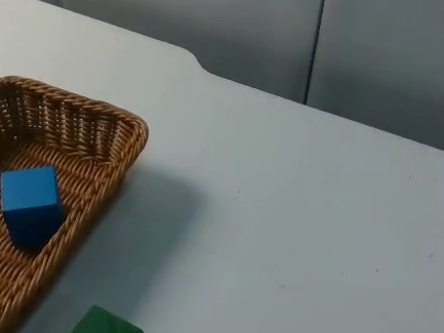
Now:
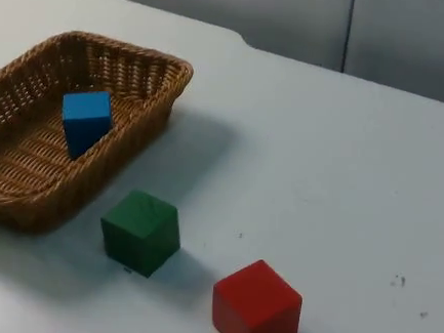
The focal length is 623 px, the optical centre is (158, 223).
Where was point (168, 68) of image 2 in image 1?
[119, 124]
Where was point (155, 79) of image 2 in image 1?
[105, 134]
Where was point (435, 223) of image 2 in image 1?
[422, 311]
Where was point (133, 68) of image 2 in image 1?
[79, 121]
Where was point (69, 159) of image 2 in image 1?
[13, 248]
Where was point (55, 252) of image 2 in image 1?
out of view
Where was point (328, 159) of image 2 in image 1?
[302, 227]
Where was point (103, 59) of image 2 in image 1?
[43, 109]
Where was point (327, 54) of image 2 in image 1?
[290, 74]
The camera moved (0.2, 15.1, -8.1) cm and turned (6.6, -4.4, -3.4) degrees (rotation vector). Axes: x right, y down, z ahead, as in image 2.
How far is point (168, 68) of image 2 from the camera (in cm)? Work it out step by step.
Same point in image 1: (119, 124)
Lens distortion: small
Without the rotation = (119, 124) rotated by (-6.6, 4.4, 3.4) degrees = (171, 196)
Disparity in y = 196 − 68 = 128 px
Pixels from centre = 196 − 223 = -27 px
Depth = (focal length × move down − pixels from centre × move ahead) / disparity = (623 × 15.1 − (-27) × (-8.1)) / 128 = (9407.3 − 218.7) / 128 = 9188.6 / 128 = 71.8 cm
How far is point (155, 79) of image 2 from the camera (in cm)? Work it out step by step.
Same point in image 1: (105, 134)
Lens distortion: small
Without the rotation = (105, 134) rotated by (-6.6, 4.4, 3.4) degrees = (156, 205)
Disparity in y = 205 − 79 = 126 px
Pixels from centre = 205 − 223 = -18 px
Depth = (focal length × move down − pixels from centre × move ahead) / disparity = (623 × 15.1 − (-18) × (-8.1)) / 126 = (9407.3 − 145.8) / 126 = 9261.5 / 126 = 73.5 cm
